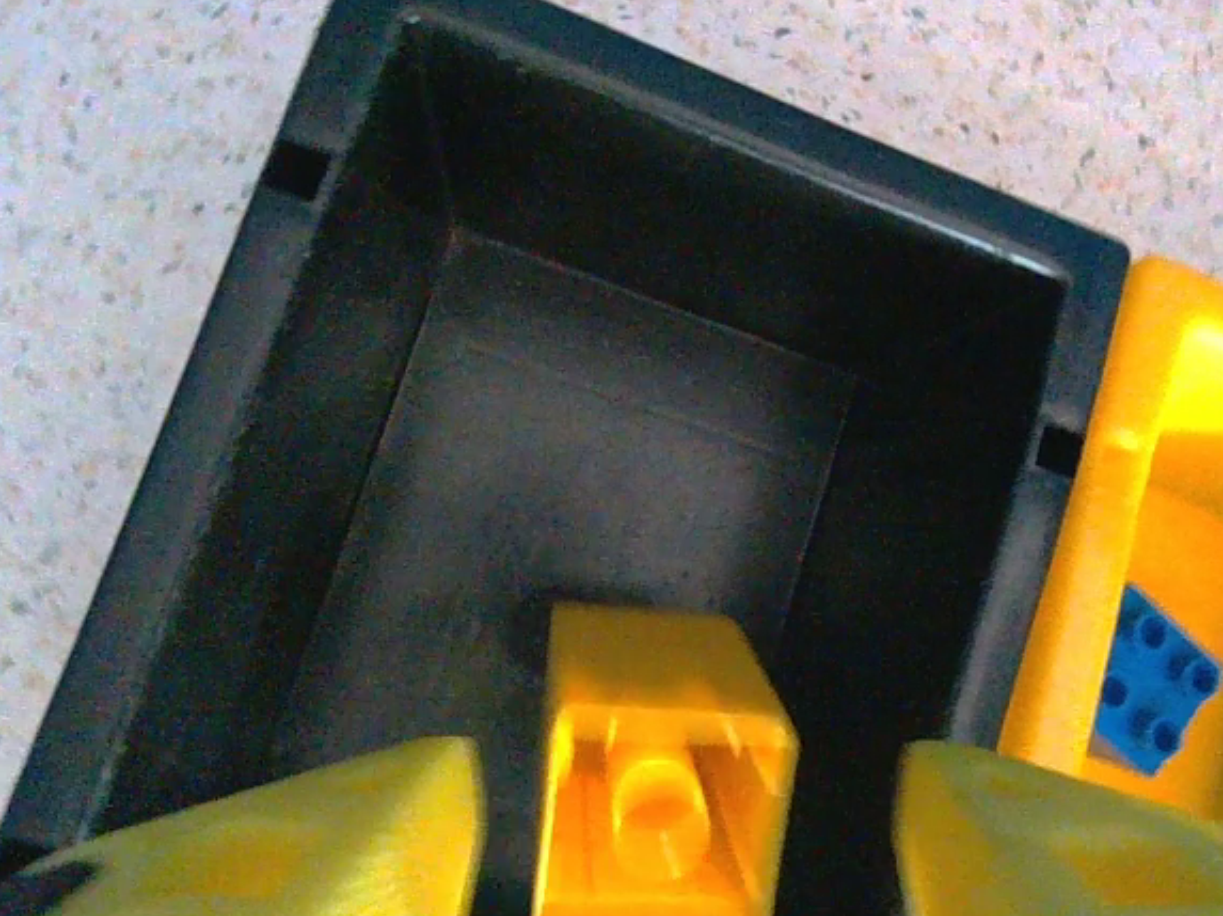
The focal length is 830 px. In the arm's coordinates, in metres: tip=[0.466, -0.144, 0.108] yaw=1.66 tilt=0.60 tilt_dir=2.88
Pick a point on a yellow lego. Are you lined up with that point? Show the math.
Yellow lego: pixel (673, 746)
Going straight down, the gripper lands at: (653, 739)
Offset right in the picture ≈ 0.003 m
Offset up in the picture ≈ -0.001 m
Picture right, in the arm's axes = (cos(yaw), sin(yaw)) = (cos(1.66), sin(1.66)) = (-0.089, 0.996)
Picture up, in the arm's axes = (-sin(yaw), cos(yaw)) = (-0.996, -0.089)
Move = offset right × picture right + offset up × picture up = 0.003 × (-0.089, 0.996) + (-0.001) × (-0.996, -0.089) = (0.001, 0.003) m
New position = tip + move = (0.466, -0.144) + (0.001, 0.003) = (0.467, -0.141) m
Length of the move = √(0.001² + 0.003²) = 0.003 m
Lined up (within 0.02 m)? 0.003 < 0.02, so yes
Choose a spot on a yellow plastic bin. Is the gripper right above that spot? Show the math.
Yellow plastic bin: pixel (1215, 498)
Going straight down, the gripper lands at: (653, 739)
Offset right in the picture ≈ 0.145 m
Offset up in the picture ≈ 0.038 m
Picture right, in the arm's axes = (cos(yaw), sin(yaw)) = (cos(1.66), sin(1.66)) = (-0.089, 0.996)
Picture up, in the arm's axes = (-sin(yaw), cos(yaw)) = (-0.996, -0.089)
Move = offset right × picture right + offset up × picture up = 0.145 × (-0.089, 0.996) + 0.038 × (-0.996, -0.089) = (-0.051, 0.141) m
New position = tip + move = (0.466, -0.144) + (-0.051, 0.141) = (0.415, -0.003) m
Length of the move = √((-0.051)² + 0.141²) = 0.150 m
Lined up (within 0.02 m)? 0.150 ≥ 0.02, so no
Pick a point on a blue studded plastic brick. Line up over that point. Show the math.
Blue studded plastic brick: pixel (1157, 680)
Going straight down, the gripper lands at: (653, 739)
Offset right in the picture ≈ 0.122 m
Offset up in the picture ≈ -0.003 m
Picture right, in the arm's axes = (cos(yaw), sin(yaw)) = (cos(1.66), sin(1.66)) = (-0.089, 0.996)
Picture up, in the arm's axes = (-sin(yaw), cos(yaw)) = (-0.996, -0.089)
Move = offset right × picture right + offset up × picture up = 0.122 × (-0.089, 0.996) + (-0.003) × (-0.996, -0.089) = (-0.008, 0.122) m
New position = tip + move = (0.466, -0.144) + (-0.008, 0.122) = (0.458, -0.022) m
Length of the move = √((-0.008)² + 0.122²) = 0.122 m
Lined up already (within 0.02 m)? 0.122 ≥ 0.02, so no
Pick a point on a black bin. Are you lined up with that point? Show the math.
Black bin: pixel (575, 323)
Going straight down, the gripper lands at: (653, 739)
Offset right in the picture ≈ -0.006 m
Offset up in the picture ≈ 0.076 m
Picture right, in the arm's axes = (cos(yaw), sin(yaw)) = (cos(1.66), sin(1.66)) = (-0.089, 0.996)
Picture up, in the arm's axes = (-sin(yaw), cos(yaw)) = (-0.996, -0.089)
Move = offset right × picture right + offset up × picture up = -0.006 × (-0.089, 0.996) + 0.076 × (-0.996, -0.089) = (-0.075, -0.013) m
New position = tip + move = (0.466, -0.144) + (-0.075, -0.013) = (0.391, -0.157) m
Length of the move = √((-0.075)² + (-0.013)²) = 0.076 m
Lined up (within 0.02 m)? 0.076 ≥ 0.02, so no
